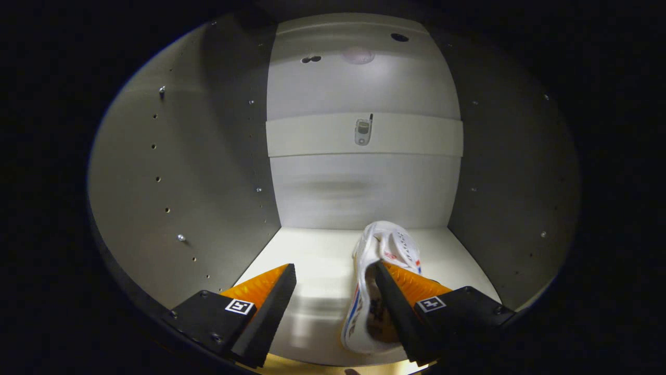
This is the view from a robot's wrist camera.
Estimate how far from the lens the point at (218, 178) is.
Roughly 6.3in.
Estimate how far from the lens the point at (270, 228) is.
Roughly 11.1in.
Estimate how far from the lens the point at (430, 233) is.
Roughly 10.6in.
Estimate how far from the lens the point at (215, 197) is.
Roughly 6.1in.
Estimate how far from the lens the point at (432, 127) is.
Roughly 8.7in.
Estimate how far from the lens the point at (309, 297) is.
Roughly 6.2in.
I'd like the distance from the camera to the point at (209, 192).
Roughly 5.8in.
